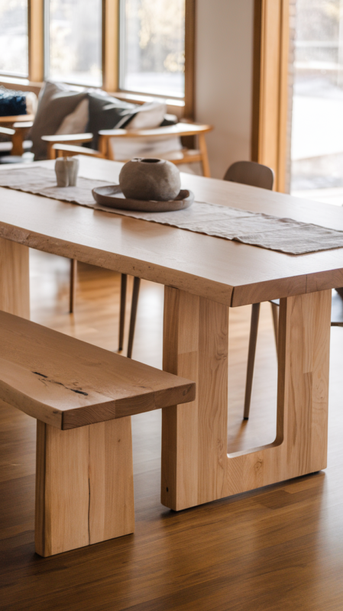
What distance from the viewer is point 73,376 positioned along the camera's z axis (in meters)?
1.85

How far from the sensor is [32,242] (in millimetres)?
2168

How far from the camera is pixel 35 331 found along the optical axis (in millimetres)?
2225

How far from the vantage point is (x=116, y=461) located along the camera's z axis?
6.18ft

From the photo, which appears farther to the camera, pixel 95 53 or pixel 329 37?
pixel 95 53

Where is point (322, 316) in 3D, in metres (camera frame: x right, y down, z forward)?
(0.42, 0.03, 2.17)

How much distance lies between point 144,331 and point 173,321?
5.18 ft

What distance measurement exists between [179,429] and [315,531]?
424mm

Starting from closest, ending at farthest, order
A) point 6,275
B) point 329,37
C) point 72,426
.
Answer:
point 72,426
point 6,275
point 329,37

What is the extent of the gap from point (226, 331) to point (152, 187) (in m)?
0.65

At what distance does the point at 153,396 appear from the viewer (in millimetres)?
1776

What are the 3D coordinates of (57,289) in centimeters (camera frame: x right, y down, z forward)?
(-61, -8, 424)

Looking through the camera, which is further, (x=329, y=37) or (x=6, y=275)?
(x=329, y=37)

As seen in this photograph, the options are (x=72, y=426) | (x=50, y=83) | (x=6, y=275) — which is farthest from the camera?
(x=50, y=83)

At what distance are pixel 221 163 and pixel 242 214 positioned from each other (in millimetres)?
2944

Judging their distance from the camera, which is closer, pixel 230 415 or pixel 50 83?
pixel 230 415

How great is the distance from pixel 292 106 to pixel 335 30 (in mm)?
559

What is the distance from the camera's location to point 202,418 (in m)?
2.05

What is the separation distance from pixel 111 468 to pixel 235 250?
63 centimetres

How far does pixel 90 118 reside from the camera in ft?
18.5

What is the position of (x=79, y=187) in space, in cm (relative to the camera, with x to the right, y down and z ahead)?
(-33, -43, 285)

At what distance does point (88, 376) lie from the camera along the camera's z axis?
1.85 meters

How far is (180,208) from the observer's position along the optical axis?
2502mm
